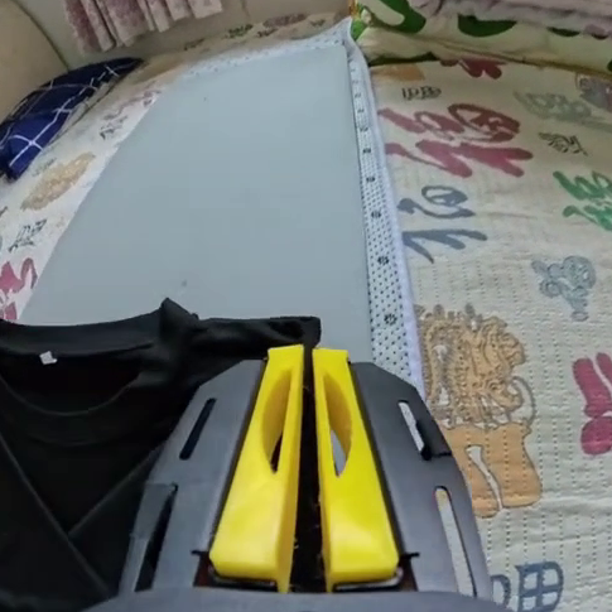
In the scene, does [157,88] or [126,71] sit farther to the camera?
[126,71]

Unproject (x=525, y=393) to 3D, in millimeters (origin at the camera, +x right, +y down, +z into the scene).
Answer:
(155, 57, 217)

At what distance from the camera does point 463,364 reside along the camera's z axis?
0.784 feet

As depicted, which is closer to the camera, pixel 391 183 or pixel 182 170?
pixel 391 183

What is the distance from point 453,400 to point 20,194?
2.836 feet

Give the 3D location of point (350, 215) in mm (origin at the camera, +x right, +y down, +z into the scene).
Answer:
(41, -86, 332)

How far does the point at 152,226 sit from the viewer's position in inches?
15.32

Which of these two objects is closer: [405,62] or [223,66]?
[405,62]

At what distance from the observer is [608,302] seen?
0.240 meters

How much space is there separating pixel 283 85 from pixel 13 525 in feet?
2.287

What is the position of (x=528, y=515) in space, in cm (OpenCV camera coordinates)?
(14.4, 12.8, 17.4)

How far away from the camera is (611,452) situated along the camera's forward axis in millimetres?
180

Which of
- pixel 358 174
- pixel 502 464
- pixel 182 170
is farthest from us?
pixel 182 170

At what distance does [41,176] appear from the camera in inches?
24.86

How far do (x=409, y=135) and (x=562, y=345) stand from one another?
1.013ft

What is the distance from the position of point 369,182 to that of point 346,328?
7.01 inches

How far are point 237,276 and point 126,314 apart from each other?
115 mm

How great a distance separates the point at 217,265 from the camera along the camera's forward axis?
1.071ft

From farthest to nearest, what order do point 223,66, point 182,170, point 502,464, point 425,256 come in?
point 223,66, point 182,170, point 425,256, point 502,464

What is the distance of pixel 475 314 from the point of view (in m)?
0.258

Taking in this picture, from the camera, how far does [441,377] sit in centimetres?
23.8

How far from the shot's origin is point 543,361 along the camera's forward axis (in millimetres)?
227

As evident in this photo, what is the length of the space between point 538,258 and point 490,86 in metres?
0.386
